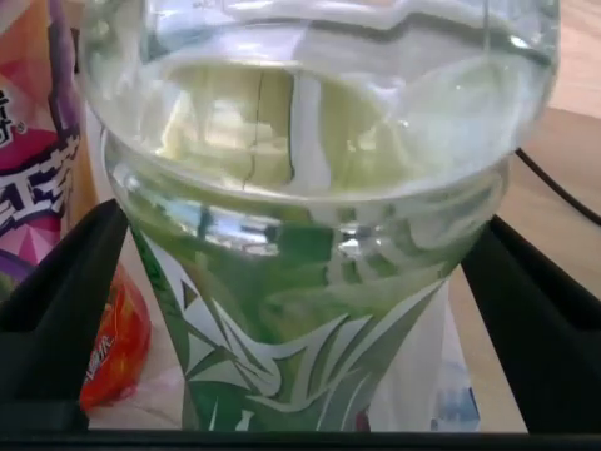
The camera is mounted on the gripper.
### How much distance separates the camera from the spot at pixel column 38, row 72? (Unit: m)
0.091 m

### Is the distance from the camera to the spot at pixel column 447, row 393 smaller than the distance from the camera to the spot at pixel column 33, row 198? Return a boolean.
false

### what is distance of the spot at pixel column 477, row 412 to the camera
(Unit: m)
0.196 m

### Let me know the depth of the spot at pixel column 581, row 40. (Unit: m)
0.389 m

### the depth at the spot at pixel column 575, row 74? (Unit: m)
0.407 m

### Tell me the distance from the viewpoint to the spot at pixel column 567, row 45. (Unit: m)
0.396 m

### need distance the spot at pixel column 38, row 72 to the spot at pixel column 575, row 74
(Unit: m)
0.459 m

